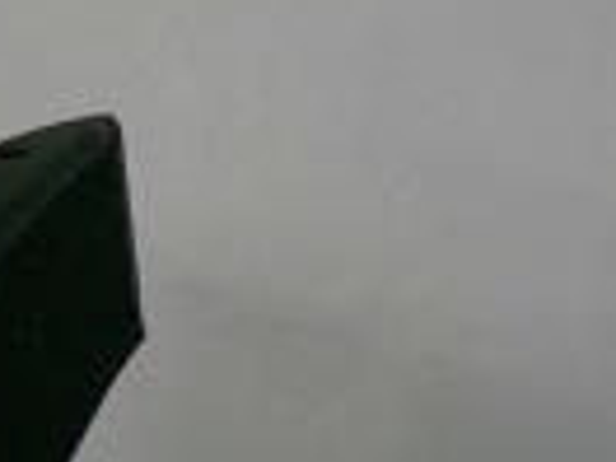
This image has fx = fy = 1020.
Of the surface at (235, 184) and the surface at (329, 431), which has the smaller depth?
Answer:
The surface at (329, 431).
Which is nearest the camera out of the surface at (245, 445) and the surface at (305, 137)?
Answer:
The surface at (245, 445).
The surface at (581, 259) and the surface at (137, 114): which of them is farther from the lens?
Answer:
The surface at (137, 114).
